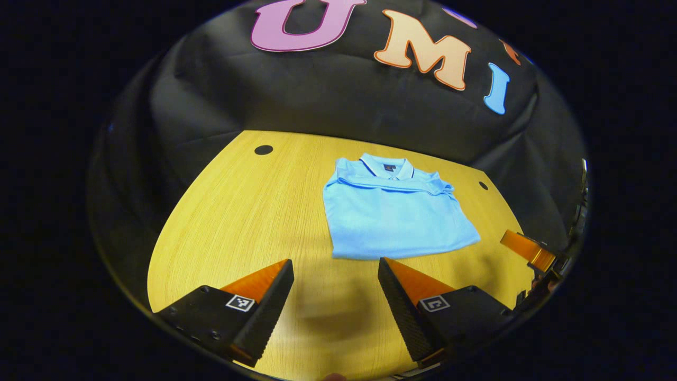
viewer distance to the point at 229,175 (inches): 13.3
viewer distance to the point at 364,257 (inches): 10.0
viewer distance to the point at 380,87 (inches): 15.1
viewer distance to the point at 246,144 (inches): 17.2
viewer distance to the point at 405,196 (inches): 14.7
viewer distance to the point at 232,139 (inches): 19.2
